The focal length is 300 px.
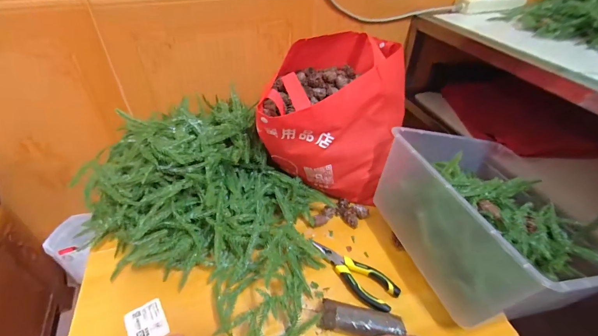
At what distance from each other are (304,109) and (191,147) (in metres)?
0.201

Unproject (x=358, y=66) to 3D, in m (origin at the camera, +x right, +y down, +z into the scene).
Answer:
(0.145, -0.248, 0.742)

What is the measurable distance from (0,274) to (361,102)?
871mm

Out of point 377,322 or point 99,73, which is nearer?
point 377,322

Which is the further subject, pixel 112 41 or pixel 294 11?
pixel 294 11

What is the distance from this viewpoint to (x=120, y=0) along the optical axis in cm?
56.1

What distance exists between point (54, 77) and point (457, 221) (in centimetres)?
78.8

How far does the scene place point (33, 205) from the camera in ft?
2.601

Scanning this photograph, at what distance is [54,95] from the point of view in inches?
24.82

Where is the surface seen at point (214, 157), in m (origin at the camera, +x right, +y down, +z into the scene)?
(-0.137, -0.017, 0.484)

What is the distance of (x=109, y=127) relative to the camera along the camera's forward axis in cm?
70.2

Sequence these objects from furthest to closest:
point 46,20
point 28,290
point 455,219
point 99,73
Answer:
point 28,290 → point 99,73 → point 46,20 → point 455,219

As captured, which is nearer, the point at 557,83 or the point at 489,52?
the point at 557,83

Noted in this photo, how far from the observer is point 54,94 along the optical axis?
0.628 meters

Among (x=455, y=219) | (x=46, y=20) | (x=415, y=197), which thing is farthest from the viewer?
(x=46, y=20)

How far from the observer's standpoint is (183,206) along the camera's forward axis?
1.606 feet

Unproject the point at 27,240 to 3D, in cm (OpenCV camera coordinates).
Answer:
(-72.2, 19.3, 78.3)

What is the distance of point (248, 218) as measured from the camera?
50.5 centimetres

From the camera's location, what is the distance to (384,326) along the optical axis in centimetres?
41.0

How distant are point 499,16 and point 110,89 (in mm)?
910

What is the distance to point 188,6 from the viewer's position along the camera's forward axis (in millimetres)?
603

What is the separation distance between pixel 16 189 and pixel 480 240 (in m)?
1.008

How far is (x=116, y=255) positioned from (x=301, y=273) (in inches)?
12.17
